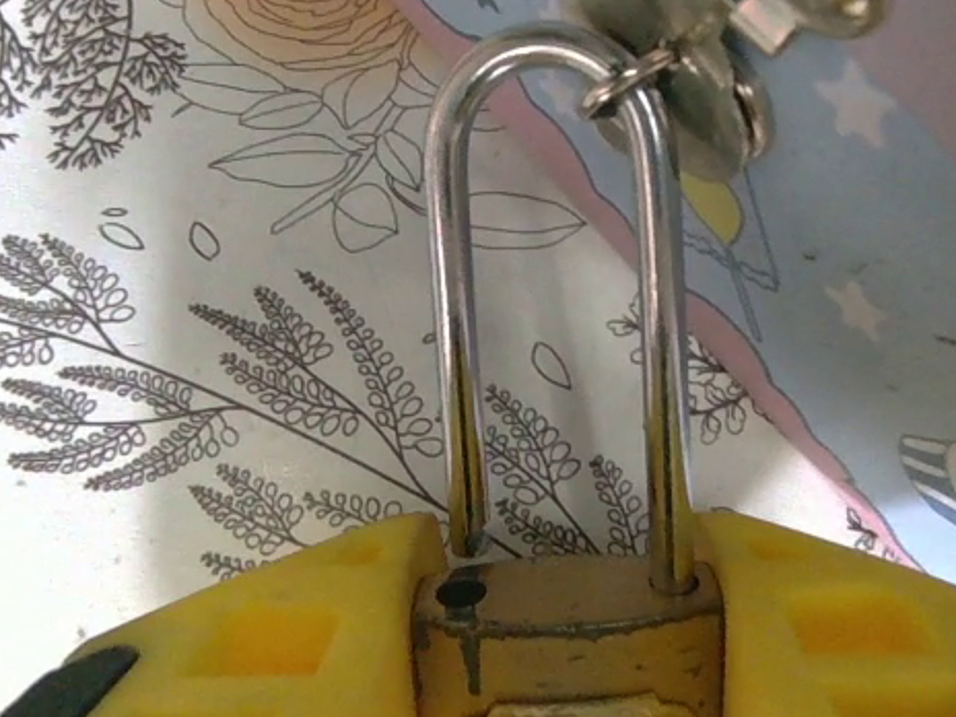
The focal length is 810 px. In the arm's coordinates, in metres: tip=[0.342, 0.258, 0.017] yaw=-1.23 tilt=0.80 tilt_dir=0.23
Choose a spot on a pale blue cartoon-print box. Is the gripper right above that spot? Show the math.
Pale blue cartoon-print box: pixel (952, 281)
Where the gripper would land: (564, 555)
Offset right in the picture ≈ 0.025 m
Offset up in the picture ≈ 0.019 m
Picture right, in the arm's axes = (cos(yaw), sin(yaw)) = (cos(-1.23), sin(-1.23)) = (0.334, -0.942)
Picture up, in the arm's axes = (-sin(yaw), cos(yaw)) = (0.942, 0.334)
Move = offset right · picture right + offset up · picture up = 0.025 · (0.334, -0.942) + 0.019 · (0.942, 0.334) = (0.026, -0.017) m
New position = tip + move = (0.342, 0.258) + (0.026, -0.017) = (0.368, 0.241) m
Distance to move = √(0.026² + (-0.017)²) = 0.031 m
Lined up (within 0.02 m)? 0.031 ≥ 0.02, so no
